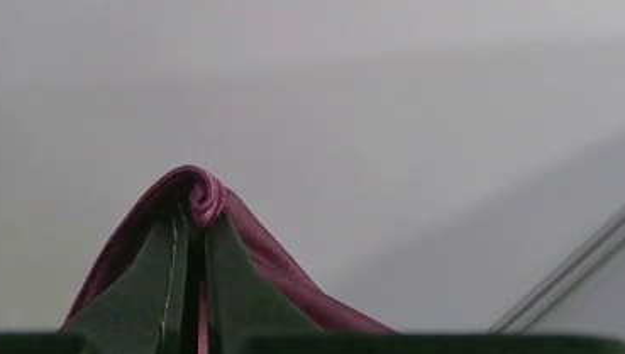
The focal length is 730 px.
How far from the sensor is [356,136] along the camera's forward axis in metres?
0.844

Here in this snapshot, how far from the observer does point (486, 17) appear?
0.807m

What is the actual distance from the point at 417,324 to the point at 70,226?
0.530 metres

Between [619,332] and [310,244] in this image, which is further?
[619,332]

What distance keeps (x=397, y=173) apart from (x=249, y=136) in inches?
7.95

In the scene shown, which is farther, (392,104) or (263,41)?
(392,104)

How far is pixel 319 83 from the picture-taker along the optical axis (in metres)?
0.786

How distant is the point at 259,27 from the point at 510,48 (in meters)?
0.296

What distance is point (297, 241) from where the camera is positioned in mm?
913

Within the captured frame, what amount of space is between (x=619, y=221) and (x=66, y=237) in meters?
0.753

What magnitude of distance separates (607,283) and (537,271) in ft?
0.309

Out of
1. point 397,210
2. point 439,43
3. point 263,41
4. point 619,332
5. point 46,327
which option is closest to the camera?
point 263,41

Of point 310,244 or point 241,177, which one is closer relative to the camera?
point 241,177

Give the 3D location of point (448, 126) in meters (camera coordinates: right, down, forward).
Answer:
(0.155, -0.061, 0.880)

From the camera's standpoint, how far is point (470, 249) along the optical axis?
1022mm

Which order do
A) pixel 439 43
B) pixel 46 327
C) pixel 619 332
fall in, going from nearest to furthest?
pixel 439 43
pixel 46 327
pixel 619 332

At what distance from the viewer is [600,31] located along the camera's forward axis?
0.870 metres

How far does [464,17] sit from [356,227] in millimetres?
289

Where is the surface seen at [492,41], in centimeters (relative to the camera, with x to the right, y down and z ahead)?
(19.5, -15.1, 82.8)

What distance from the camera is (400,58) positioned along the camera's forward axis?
0.800 metres

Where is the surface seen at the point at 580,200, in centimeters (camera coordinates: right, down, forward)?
(35.2, 2.9, 103.4)

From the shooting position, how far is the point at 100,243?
81.5 cm

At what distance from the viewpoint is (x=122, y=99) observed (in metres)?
0.718
